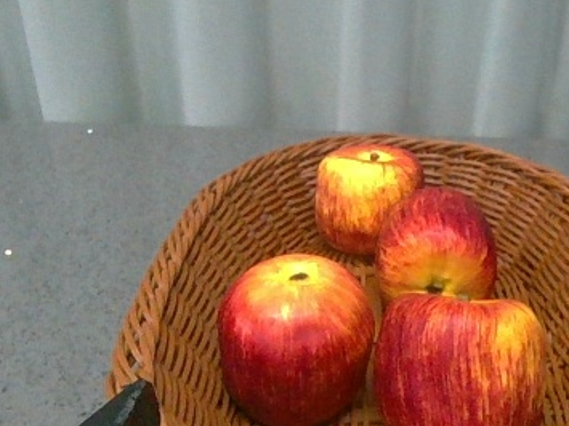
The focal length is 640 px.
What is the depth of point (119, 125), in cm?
67.7
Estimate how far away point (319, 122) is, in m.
0.689
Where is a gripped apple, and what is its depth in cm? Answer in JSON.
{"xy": [297, 314], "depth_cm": 25.6}
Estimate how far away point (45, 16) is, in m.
0.615
